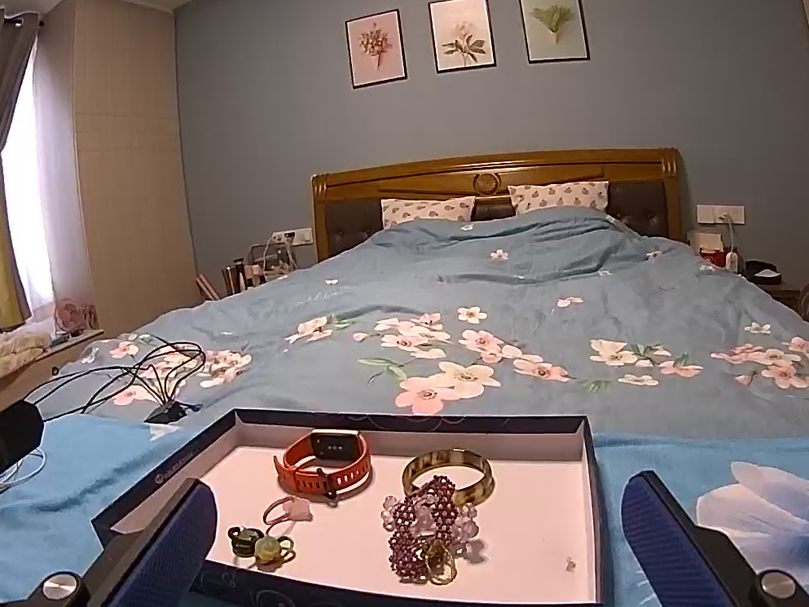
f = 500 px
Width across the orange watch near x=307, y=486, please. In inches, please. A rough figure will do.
~3 inches
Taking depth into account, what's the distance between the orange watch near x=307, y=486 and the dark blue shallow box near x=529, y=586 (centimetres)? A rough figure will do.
~17 centimetres
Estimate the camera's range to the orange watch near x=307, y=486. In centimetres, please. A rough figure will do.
~33 centimetres
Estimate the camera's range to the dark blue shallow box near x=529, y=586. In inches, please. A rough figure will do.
~9 inches
